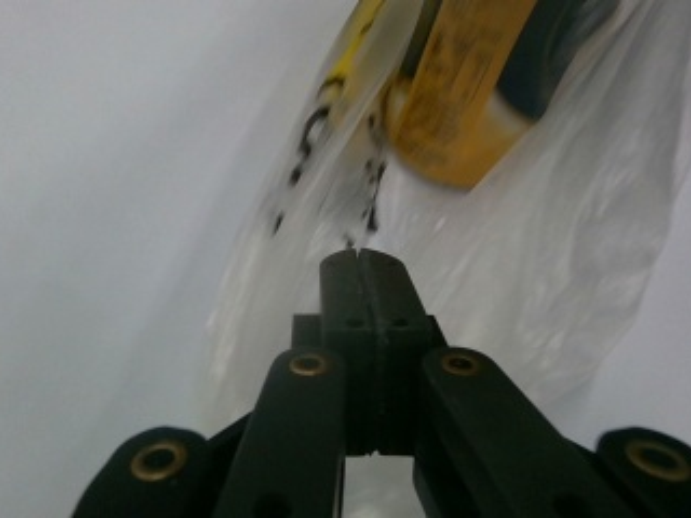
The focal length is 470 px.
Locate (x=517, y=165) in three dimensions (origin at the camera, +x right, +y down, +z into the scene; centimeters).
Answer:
(6.9, -3.8, 19.6)

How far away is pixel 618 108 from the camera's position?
0.726 feet

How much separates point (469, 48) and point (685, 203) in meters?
0.137

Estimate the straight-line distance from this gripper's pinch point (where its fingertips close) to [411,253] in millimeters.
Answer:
68

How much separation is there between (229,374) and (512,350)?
0.098 metres

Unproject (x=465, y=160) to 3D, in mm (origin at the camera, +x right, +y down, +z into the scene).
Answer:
(43, -35, 172)

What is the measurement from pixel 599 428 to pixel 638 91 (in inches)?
6.38

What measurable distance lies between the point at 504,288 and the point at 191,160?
135mm

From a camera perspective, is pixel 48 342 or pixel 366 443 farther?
pixel 48 342

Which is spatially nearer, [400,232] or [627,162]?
[400,232]

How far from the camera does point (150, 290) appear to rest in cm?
16.4

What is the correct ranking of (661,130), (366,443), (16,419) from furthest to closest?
(661,130) > (16,419) > (366,443)

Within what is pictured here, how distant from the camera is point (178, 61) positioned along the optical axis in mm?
220

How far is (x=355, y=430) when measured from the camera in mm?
81

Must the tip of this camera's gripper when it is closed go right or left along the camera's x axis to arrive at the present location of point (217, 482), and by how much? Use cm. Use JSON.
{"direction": "left", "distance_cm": 1.8}

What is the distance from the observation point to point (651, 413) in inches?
6.41

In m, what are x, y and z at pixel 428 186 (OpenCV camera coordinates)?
(0.032, -0.028, 0.184)

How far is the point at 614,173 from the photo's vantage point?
8.14 inches

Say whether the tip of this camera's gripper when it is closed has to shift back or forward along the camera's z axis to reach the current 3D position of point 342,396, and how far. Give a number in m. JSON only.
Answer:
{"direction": "back", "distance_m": 0.048}

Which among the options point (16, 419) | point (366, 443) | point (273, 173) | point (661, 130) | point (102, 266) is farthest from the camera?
point (661, 130)

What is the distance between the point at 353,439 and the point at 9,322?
138mm

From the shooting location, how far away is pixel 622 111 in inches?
8.73

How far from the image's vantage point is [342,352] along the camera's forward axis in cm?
8.1

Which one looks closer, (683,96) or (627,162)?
(627,162)

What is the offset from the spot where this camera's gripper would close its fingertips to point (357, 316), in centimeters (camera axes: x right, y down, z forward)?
(0.0, 0.3, -2.8)

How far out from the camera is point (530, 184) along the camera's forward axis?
0.194 metres

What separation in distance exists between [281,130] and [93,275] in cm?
9.7
